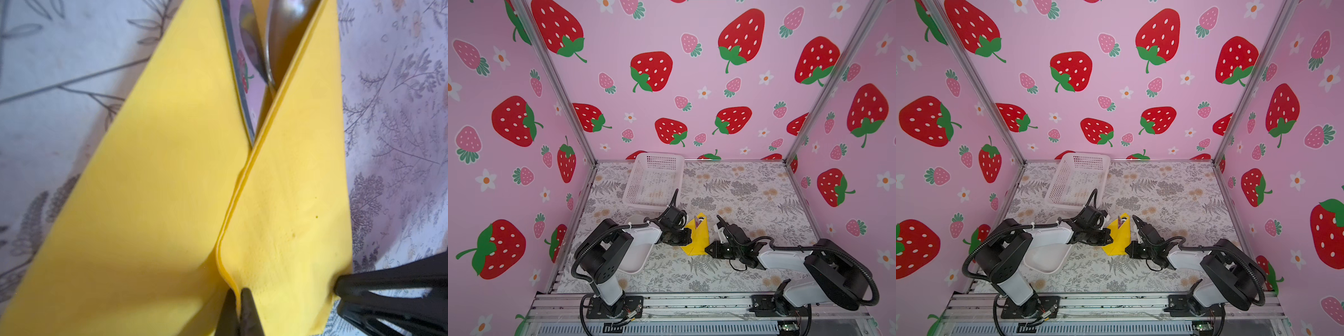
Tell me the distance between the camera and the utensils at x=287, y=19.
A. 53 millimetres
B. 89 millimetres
B.
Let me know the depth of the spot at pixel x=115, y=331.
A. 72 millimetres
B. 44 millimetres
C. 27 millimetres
A.
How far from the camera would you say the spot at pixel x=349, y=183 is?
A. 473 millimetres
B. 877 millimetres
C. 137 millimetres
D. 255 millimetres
C.
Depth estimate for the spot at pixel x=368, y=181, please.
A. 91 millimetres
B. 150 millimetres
B.
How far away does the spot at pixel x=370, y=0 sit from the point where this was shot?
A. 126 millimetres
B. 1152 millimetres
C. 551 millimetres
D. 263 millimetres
A.
